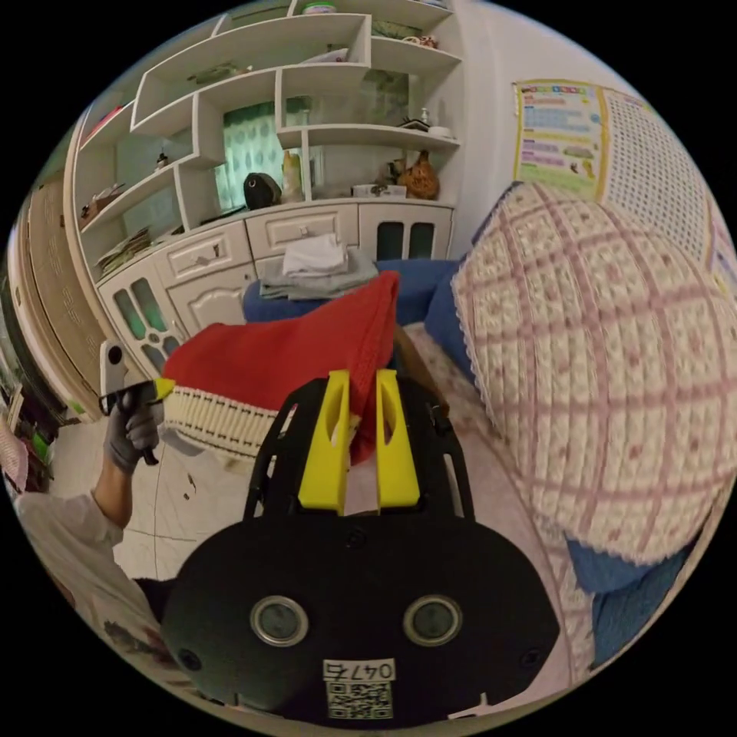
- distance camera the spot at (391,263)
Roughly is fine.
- Estimated at 86 cm.
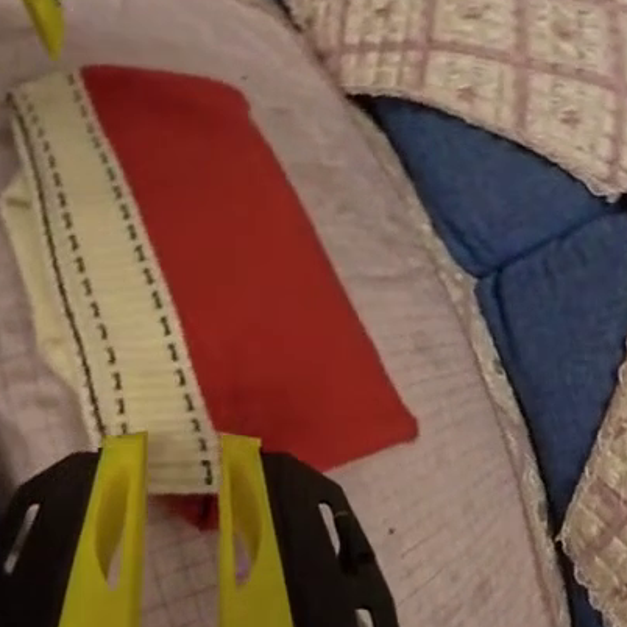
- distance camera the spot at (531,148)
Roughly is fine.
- Estimated at 68 cm.
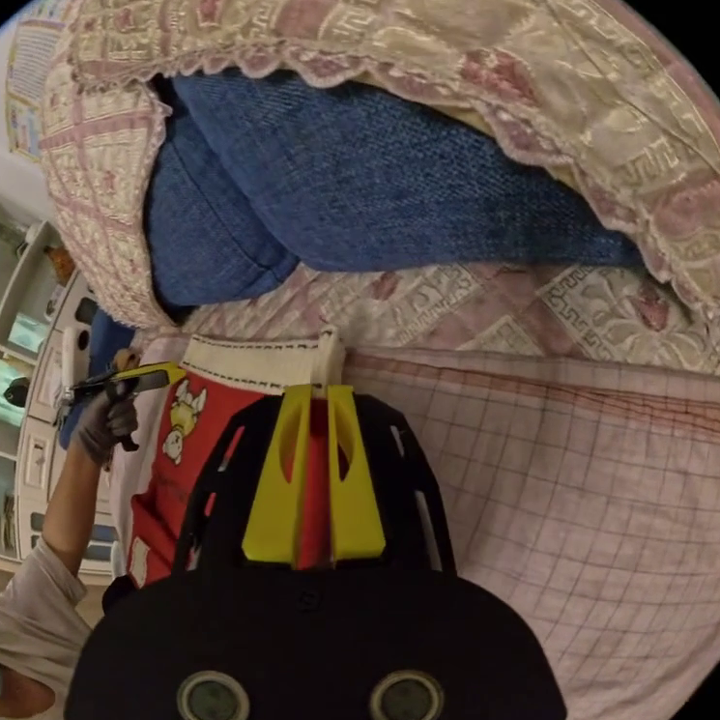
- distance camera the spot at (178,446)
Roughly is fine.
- Estimated at 36 cm.
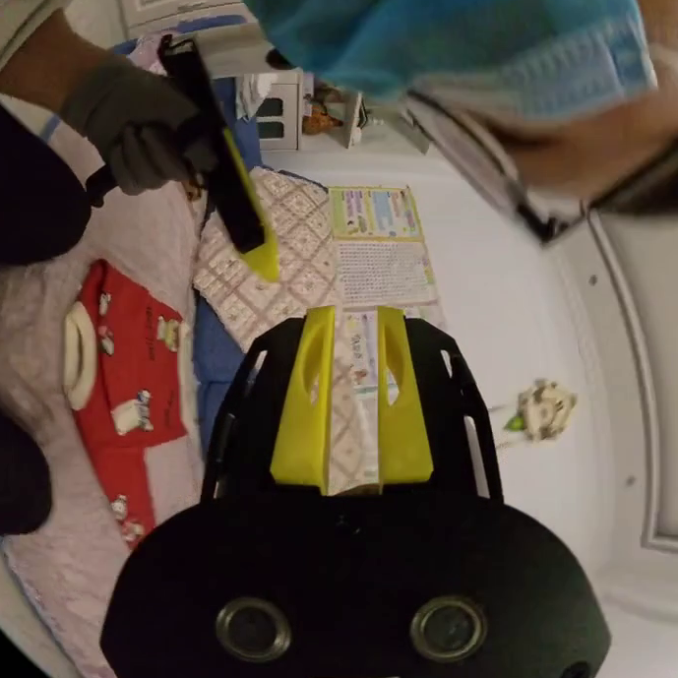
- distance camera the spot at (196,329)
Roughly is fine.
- Estimated at 106 cm.
